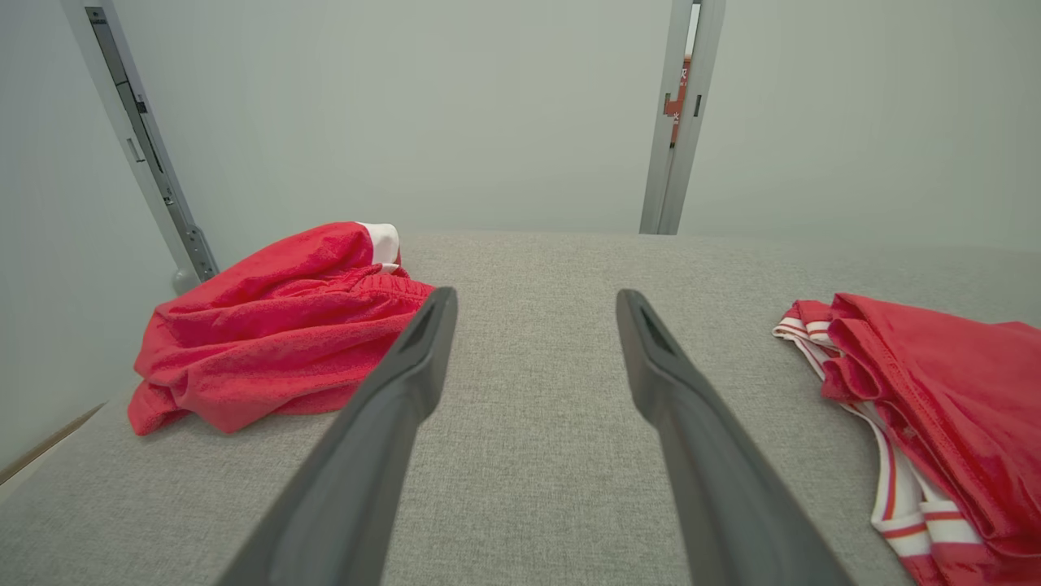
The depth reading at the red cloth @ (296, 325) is 240mm.
